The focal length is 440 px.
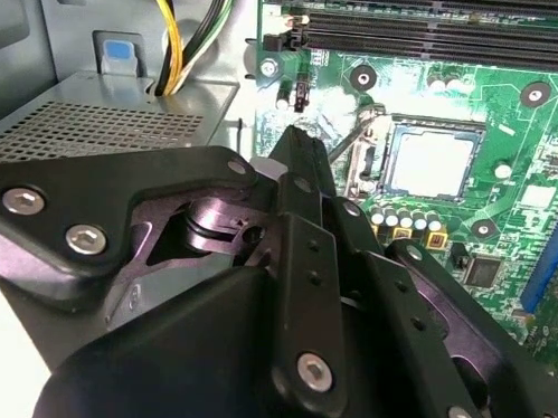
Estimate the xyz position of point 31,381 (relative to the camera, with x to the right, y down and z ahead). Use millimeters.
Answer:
(-35, 24, 62)

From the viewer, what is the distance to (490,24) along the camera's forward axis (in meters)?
0.179

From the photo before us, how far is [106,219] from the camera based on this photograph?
7.6cm

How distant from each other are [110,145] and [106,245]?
0.328 feet

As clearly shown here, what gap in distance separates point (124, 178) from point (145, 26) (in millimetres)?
148

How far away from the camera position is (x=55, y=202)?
0.244ft

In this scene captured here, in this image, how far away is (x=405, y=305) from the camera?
0.090m

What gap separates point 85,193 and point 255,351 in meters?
0.041

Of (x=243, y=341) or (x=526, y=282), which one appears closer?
(x=243, y=341)

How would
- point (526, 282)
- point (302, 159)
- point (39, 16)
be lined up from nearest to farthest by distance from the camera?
point (302, 159), point (39, 16), point (526, 282)

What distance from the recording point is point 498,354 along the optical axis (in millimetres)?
95

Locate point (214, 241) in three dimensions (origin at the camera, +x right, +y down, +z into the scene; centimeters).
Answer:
(-1.7, 0.8, 11.5)

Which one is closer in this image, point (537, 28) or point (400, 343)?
point (400, 343)

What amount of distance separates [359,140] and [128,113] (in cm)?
10.8

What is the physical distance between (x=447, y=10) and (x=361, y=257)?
0.128m

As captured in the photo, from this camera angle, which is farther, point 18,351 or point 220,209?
point 220,209

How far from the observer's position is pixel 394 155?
21.6 centimetres

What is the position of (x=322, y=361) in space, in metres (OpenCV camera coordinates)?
(0.007, 0.023, 0.068)

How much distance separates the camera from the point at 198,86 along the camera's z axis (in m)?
0.214

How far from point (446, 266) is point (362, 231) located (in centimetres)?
15.6

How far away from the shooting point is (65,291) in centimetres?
6.7

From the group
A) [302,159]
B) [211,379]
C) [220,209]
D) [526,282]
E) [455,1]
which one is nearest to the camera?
[211,379]

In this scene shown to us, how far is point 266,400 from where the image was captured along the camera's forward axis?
63mm
